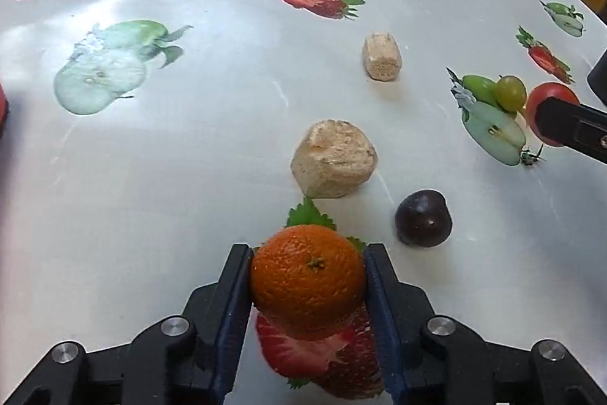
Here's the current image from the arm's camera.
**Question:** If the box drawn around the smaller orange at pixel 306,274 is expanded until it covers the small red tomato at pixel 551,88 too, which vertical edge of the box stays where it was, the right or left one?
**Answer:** left

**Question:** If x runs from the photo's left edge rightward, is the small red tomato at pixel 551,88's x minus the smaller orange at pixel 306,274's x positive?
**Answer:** yes

